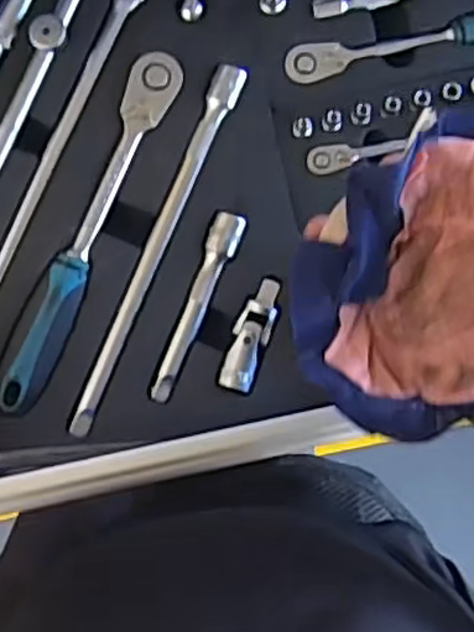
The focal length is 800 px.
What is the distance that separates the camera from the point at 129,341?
0.50 m

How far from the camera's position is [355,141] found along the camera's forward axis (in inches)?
20.03

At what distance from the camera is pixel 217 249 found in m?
0.50

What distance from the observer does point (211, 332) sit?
502 mm

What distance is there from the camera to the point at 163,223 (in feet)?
1.66

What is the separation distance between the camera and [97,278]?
50.3 centimetres

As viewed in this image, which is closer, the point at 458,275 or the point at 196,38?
the point at 458,275

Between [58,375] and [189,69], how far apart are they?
0.21 meters

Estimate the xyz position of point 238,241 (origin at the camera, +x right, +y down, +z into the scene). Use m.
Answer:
(0.001, -0.047, 0.503)

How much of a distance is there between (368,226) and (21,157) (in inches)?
10.00

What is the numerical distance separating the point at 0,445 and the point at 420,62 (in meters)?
0.36

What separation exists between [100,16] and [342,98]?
6.63 inches

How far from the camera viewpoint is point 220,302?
1.646ft

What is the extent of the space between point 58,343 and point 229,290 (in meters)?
0.11

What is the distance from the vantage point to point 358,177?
364 mm

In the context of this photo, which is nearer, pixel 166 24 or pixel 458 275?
pixel 458 275

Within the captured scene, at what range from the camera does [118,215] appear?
0.51 metres

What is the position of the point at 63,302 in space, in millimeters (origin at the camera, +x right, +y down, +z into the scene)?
(-107, -9, 496)

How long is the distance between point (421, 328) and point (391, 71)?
0.711 feet

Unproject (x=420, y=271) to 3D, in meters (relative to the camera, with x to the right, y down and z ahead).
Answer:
(0.085, -0.021, 0.374)
